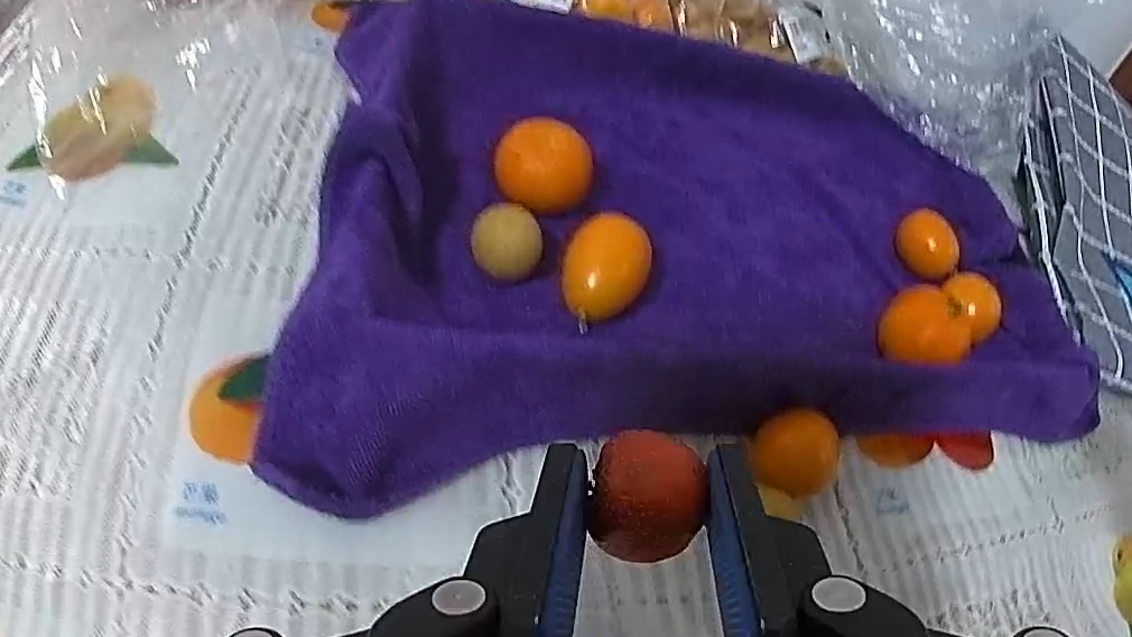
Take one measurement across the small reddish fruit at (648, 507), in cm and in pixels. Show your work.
Physical size ≈ 2.3 cm
Edges: (642, 563), (657, 431)
Size in pixels = √((657 − 642)² + (563 − 431)²) = 133 px
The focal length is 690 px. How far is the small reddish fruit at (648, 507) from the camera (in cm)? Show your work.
Distance from the camera = focal length × physical size / size in pixels = 690 × 2.3 / 133 = 11.9 cm
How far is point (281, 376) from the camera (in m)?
0.193
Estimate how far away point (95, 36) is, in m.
0.224
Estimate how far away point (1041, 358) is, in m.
0.309
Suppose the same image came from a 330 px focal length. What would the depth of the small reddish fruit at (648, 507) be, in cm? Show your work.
Distance from the camera = focal length × physical size / size in pixels = 330 × 2.3 / 133 = 5.7 cm
